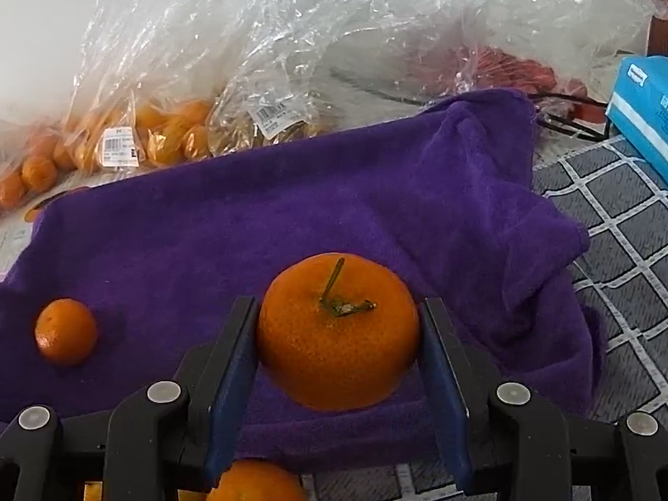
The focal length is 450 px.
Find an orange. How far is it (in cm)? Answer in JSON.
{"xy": [337, 341], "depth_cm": 9.8}
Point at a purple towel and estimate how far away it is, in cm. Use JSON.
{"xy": [257, 210], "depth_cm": 30.8}
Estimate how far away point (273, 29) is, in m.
0.33
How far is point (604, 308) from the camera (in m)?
0.19
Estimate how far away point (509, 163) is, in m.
0.28
